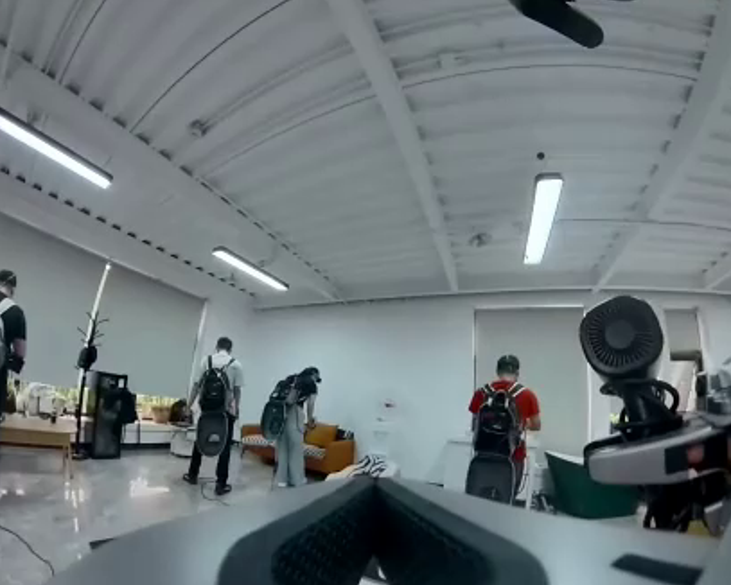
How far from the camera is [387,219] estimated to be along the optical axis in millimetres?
2692

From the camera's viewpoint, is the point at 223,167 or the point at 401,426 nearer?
the point at 223,167

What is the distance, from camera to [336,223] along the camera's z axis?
9.241ft

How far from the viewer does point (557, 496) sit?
1.941 m

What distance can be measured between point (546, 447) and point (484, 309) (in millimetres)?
2013

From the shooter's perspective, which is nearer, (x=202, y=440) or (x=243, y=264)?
(x=202, y=440)

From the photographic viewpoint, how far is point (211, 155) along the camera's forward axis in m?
1.998

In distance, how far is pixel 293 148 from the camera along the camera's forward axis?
1962 millimetres

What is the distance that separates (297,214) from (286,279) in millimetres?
1687

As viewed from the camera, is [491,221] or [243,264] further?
[243,264]

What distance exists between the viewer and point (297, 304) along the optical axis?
461.1cm

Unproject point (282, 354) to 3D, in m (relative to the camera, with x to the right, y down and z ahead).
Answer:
(-1.416, 1.023, 4.420)

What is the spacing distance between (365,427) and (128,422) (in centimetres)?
329.3

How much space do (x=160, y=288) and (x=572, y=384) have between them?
19.600 ft

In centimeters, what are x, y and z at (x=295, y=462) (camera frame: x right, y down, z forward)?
(-76.1, 175.8, 243.8)

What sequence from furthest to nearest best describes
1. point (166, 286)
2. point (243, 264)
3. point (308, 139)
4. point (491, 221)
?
point (166, 286), point (243, 264), point (491, 221), point (308, 139)

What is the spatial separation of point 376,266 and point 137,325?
3.538m

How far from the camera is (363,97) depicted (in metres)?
1.558

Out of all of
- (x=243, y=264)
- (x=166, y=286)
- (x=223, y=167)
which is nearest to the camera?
(x=223, y=167)

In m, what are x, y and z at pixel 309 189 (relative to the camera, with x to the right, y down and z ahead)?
(-0.484, -0.917, 2.375)

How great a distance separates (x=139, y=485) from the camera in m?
1.735

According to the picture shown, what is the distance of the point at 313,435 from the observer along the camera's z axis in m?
3.375

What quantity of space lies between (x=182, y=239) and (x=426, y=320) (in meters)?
3.467
